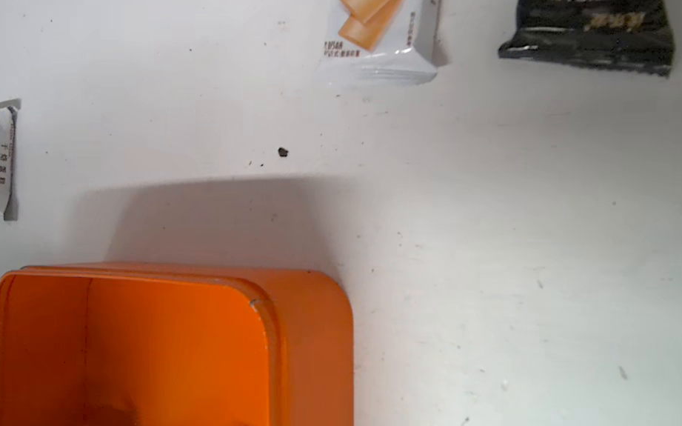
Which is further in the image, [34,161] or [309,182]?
[34,161]

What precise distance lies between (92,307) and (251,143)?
148 mm

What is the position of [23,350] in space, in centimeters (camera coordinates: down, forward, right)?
(7.2, 27.0, -17.8)

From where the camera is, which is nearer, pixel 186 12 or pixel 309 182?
pixel 309 182

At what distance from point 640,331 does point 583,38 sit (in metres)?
0.09

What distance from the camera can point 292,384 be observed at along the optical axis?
17.2 centimetres

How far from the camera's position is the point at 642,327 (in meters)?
0.17

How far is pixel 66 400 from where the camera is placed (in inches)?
11.28

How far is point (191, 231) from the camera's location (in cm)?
26.6

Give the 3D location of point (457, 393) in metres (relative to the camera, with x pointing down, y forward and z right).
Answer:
(0.065, 0.197, 0.045)

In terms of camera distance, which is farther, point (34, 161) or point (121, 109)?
point (34, 161)

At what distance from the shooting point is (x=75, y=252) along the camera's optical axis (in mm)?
312

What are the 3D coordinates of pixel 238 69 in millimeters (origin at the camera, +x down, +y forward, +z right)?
(-69, 255, -53)

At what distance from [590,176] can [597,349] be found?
2.18 inches

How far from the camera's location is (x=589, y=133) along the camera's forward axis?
17.9cm

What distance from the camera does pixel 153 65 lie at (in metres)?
0.29

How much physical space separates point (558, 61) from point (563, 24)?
0.57 inches

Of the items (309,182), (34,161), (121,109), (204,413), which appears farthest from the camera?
(34,161)

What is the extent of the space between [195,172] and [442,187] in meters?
0.14

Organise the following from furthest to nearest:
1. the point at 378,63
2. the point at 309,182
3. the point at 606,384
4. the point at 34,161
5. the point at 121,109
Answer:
the point at 34,161 → the point at 121,109 → the point at 309,182 → the point at 378,63 → the point at 606,384

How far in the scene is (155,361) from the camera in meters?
0.27

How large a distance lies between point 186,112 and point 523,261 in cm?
18.7

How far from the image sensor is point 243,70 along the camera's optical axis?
0.831ft
